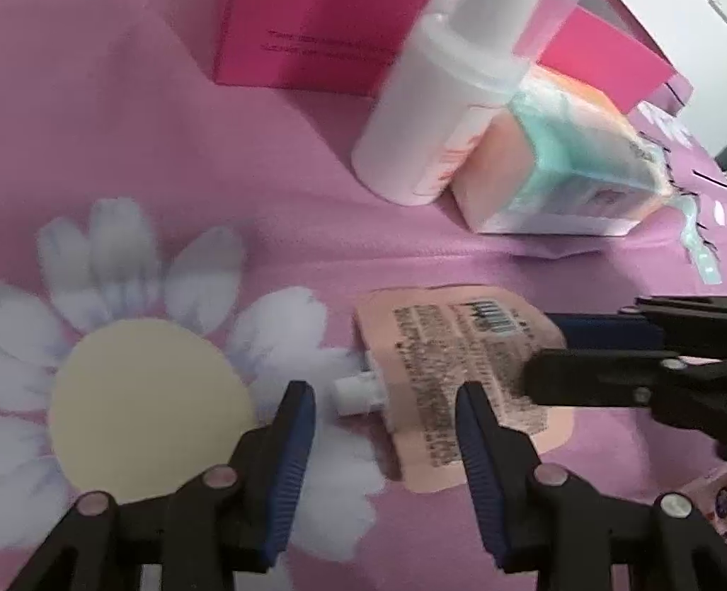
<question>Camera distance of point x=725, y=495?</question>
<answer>~135 millimeters</answer>
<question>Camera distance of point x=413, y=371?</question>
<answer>~134 millimeters</answer>
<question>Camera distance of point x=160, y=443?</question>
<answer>~107 millimeters</answer>
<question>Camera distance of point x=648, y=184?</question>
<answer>~183 millimeters</answer>
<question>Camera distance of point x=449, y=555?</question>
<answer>~120 millimeters</answer>
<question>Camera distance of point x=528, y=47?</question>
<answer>~125 millimeters</answer>
